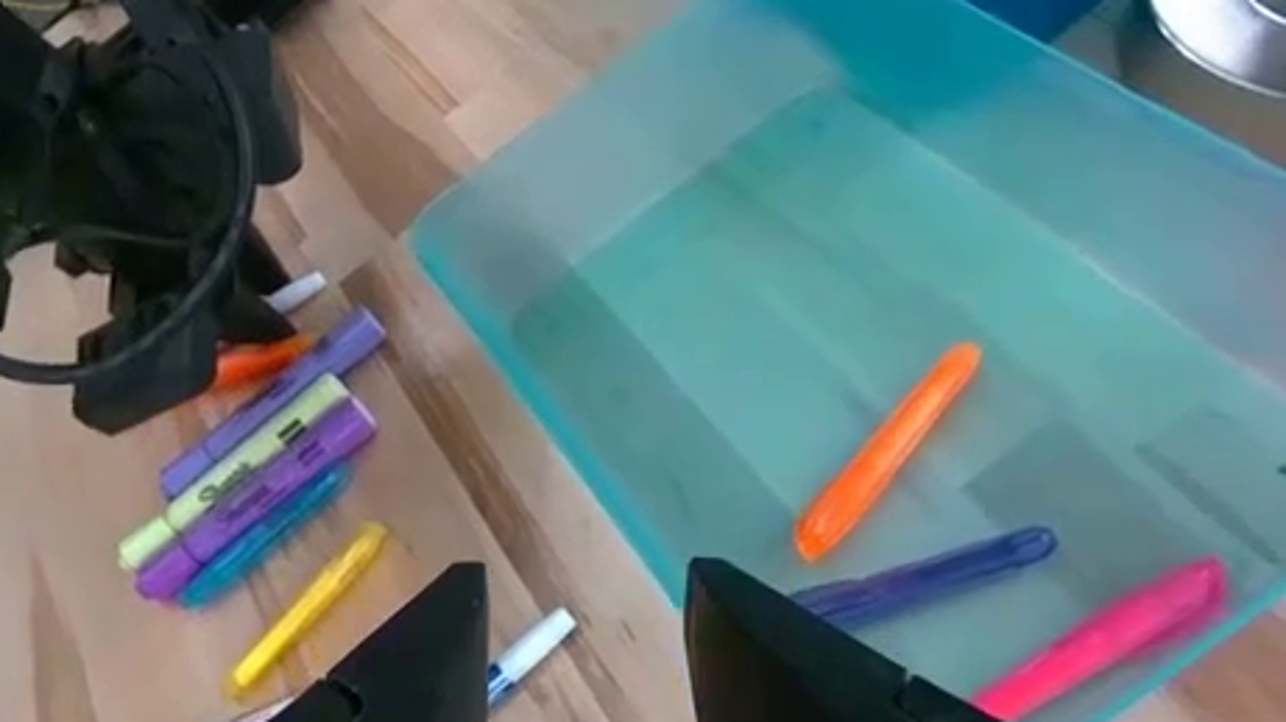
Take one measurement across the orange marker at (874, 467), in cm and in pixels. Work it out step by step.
Physical span ≈ 9.0 cm
Edge pixels: (799, 554), (978, 347)
Span in the image = sqrt((978 - 799)^2 + (554 - 347)^2) = 274 px
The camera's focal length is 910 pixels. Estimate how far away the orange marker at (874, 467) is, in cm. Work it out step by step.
Distance = focal length * physical span / span in the image = 910 * 9.0 / 274 = 29.9 cm
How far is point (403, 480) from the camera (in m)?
0.363
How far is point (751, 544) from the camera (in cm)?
29.8
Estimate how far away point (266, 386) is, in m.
0.396
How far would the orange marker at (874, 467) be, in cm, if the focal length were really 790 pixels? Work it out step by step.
Distance = focal length * physical span / span in the image = 790 * 9.0 / 274 = 25.9 cm
